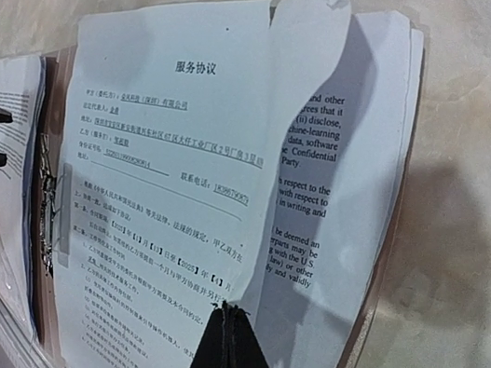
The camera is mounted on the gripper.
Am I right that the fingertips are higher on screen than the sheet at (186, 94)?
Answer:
No.
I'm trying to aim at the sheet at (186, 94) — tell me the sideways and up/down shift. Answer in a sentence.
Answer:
For the TCP to aim directly at the sheet at (186, 94), the required in-plane correction is 20 mm to the left and 49 mm up.
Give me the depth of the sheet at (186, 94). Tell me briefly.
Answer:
The sheet at (186, 94) sits 162 mm from the camera.
